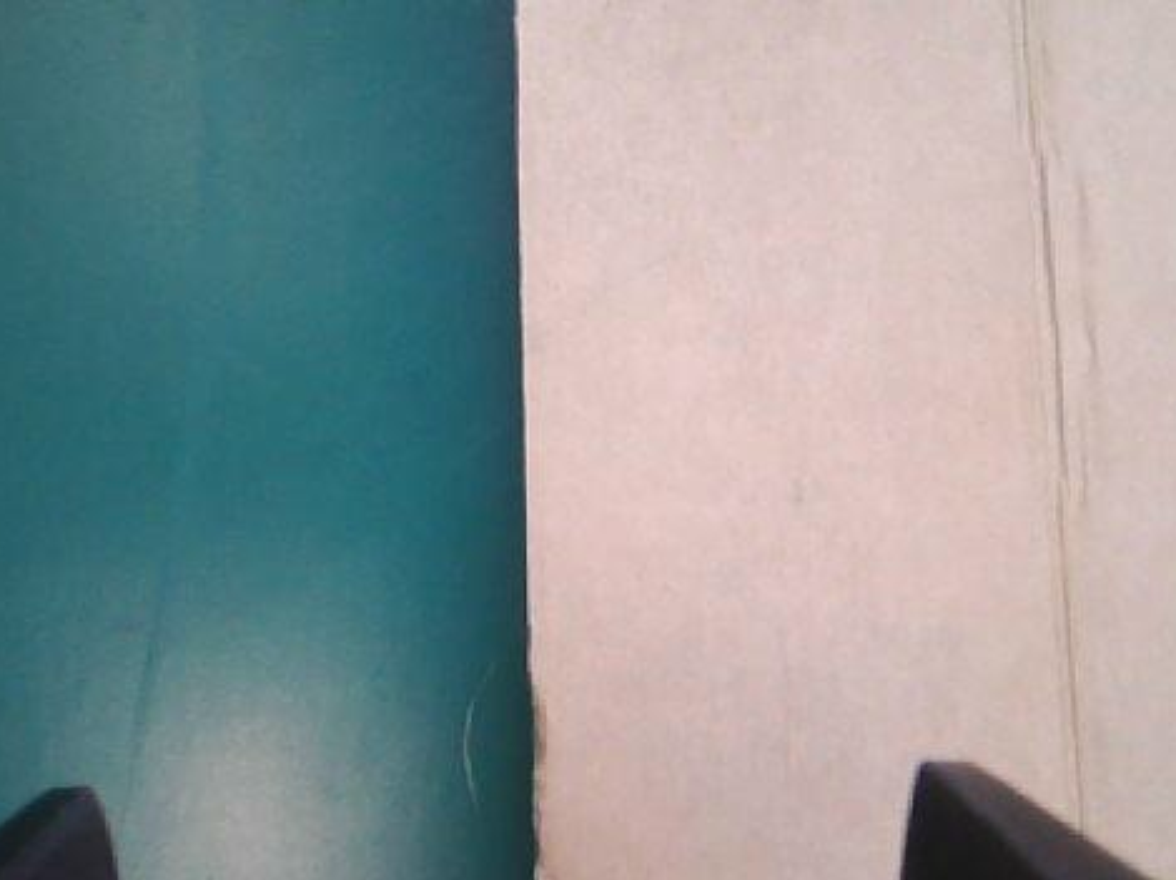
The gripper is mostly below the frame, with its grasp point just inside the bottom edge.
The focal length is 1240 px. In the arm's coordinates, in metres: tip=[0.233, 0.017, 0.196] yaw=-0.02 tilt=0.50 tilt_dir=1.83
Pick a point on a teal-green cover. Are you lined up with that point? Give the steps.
Teal-green cover: pixel (114, 412)
Where the gripper would land: (598, 771)
Gap right in the picture: about -0.101 m
Gap up in the picture: about 0.077 m
Picture right, in the arm's axes = (cos(yaw), sin(yaw)) = (cos(-0.02), sin(-0.02)) = (1.000, -0.020)
Picture up, in the arm's axes = (-sin(yaw), cos(yaw)) = (0.020, 1.000)
Move = gap right * picture right + gap up * picture up = -0.101 * (1.000, -0.020) + 0.077 * (0.020, 1.000) = (-0.099, 0.079) m
Goal = tip + move = (0.233, 0.017) + (-0.099, 0.079) = (0.134, 0.096) m
Length of the move = sqrt((-0.099)^2 + 0.079^2) = 0.127 m
Lined up (within 0.02 m)? 0.127 >= 0.02, so no
